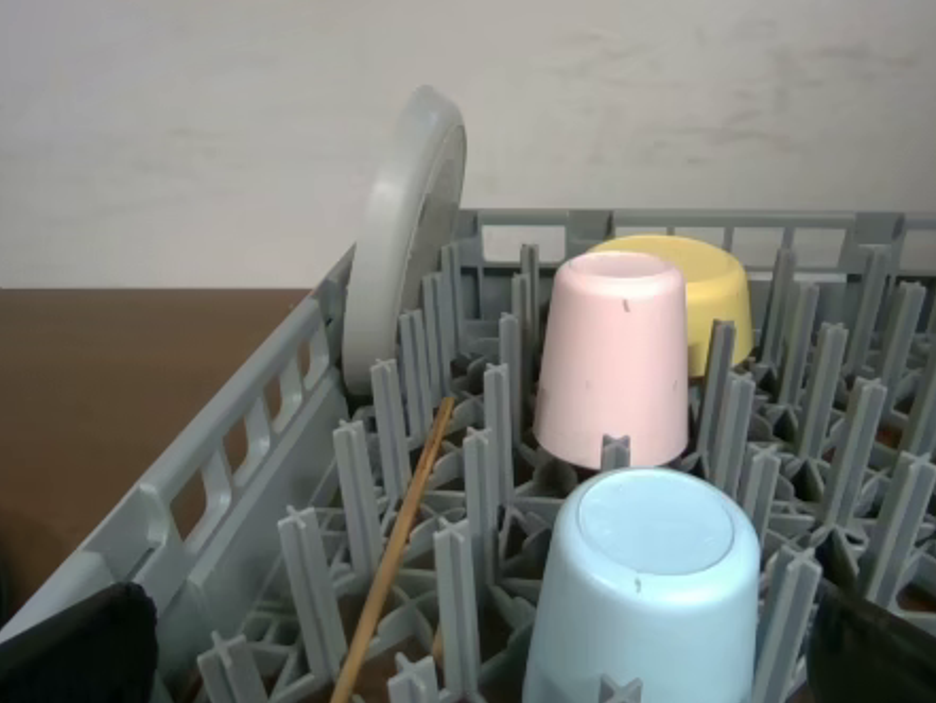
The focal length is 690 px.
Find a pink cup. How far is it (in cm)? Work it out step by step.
Pixel: (614, 362)
Edge pixels: (542, 359), (684, 359)
Size in pixels = 684 − 542 = 142 px
Actual size ≈ 6.3 cm
Depth = focal length × actual size ÷ size in pixels = 690 × 6.3 ÷ 142 = 30.6 cm
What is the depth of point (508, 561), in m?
0.312
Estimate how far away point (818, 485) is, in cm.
35.0
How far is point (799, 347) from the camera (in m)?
0.423
